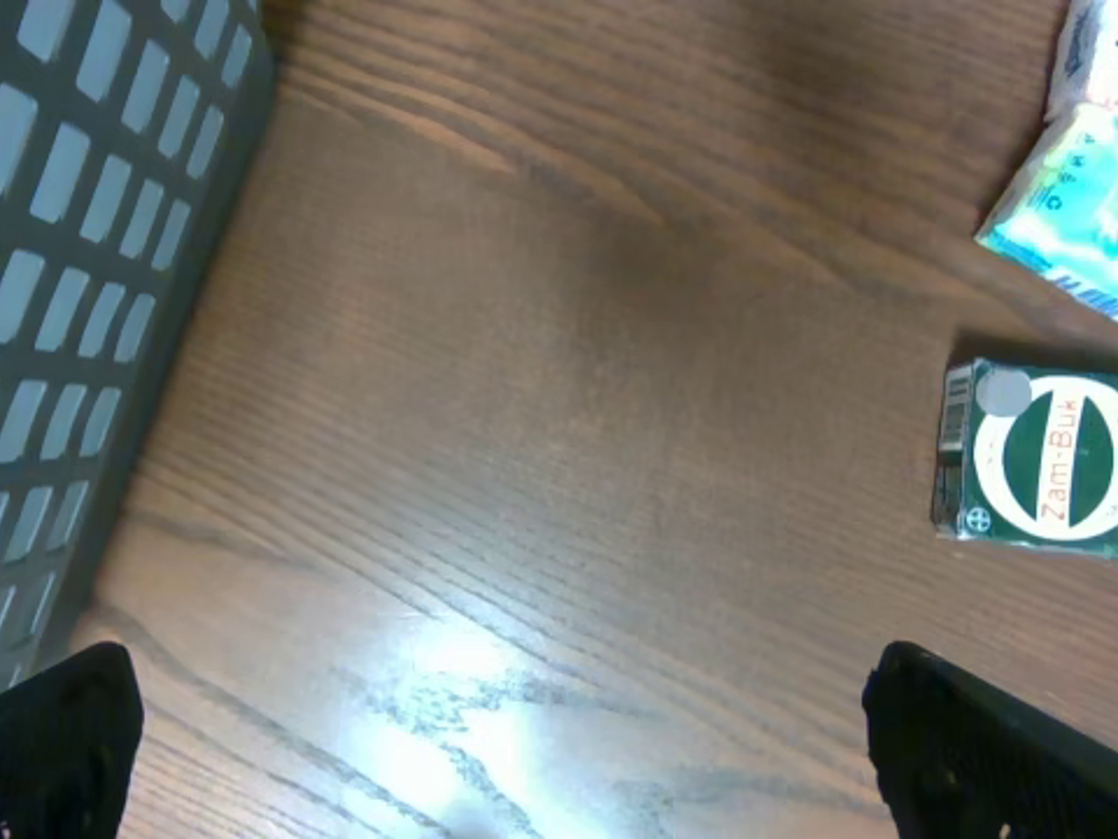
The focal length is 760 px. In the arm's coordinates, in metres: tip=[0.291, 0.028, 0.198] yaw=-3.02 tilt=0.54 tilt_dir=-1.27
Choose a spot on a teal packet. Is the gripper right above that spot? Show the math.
Teal packet: pixel (1112, 217)
Spot straight below the gripper: (546, 547)
Offset right in the picture ~ 0.194 m
Offset up in the picture ~ 0.117 m
Picture right, in the arm's axes = (cos(yaw), sin(yaw)) = (cos(-3.02), sin(-3.02)) = (-0.993, -0.121)
Picture up, in the arm's axes = (-sin(yaw), cos(yaw)) = (0.121, -0.993)
Move = offset right * picture right + offset up * picture up = 0.194 * (-0.993, -0.121) + 0.117 * (0.121, -0.993) = (-0.178, -0.140) m
Target = tip + move = (0.291, 0.028) + (-0.178, -0.140) = (0.113, -0.112) m
Distance to move = sqrt((-0.178)**2 + (-0.140)**2) = 0.226 m
Lined up (within 0.02 m)? 0.226 >= 0.02, so no
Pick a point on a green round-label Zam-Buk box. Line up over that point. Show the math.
Green round-label Zam-Buk box: pixel (1051, 432)
Spot straight below the gripper: (546, 547)
Offset right in the picture ~ 0.175 m
Offset up in the picture ~ 0.044 m
Picture right, in the arm's axes = (cos(yaw), sin(yaw)) = (cos(-3.02), sin(-3.02)) = (-0.993, -0.121)
Picture up, in the arm's axes = (-sin(yaw), cos(yaw)) = (0.121, -0.993)
Move = offset right * picture right + offset up * picture up = 0.175 * (-0.993, -0.121) + 0.044 * (0.121, -0.993) = (-0.168, -0.065) m
Target = tip + move = (0.291, 0.028) + (-0.168, -0.065) = (0.123, -0.037) m
Distance to move = sqrt((-0.168)**2 + (-0.065)**2) = 0.180 m
Lined up before moving (within 0.02 m)? 0.180 >= 0.02, so no
